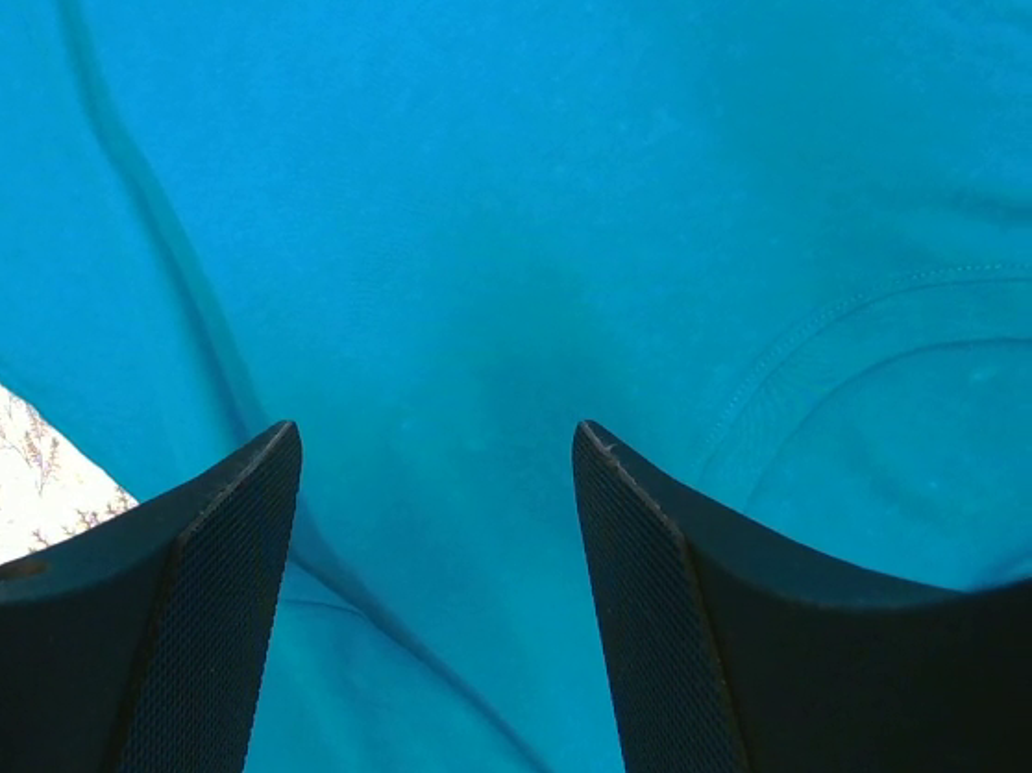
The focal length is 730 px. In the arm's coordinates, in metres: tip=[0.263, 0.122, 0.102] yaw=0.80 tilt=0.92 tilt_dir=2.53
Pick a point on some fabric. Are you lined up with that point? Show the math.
Fabric: at (442, 178)
Going straight down, the gripper lands at: (495, 412)
Offset right in the image ≈ -0.017 m
Offset up in the image ≈ 0.077 m
Image right, in the arm's axes = (cos(yaw), sin(yaw)) = (cos(0.80), sin(0.80)) = (0.697, 0.717)
Image up, in the arm's axes = (-sin(yaw), cos(yaw)) = (-0.717, 0.697)
Move = offset right · image right + offset up · image up = -0.017 · (0.697, 0.717) + 0.077 · (-0.717, 0.697) = (-0.067, 0.041) m
Goal = tip + move = (0.263, 0.122) + (-0.067, 0.041) = (0.196, 0.163) m
Length of the move = √((-0.067)² + 0.041²) = 0.079 m
Lined up (within 0.02 m)? 0.079 ≥ 0.02, so no
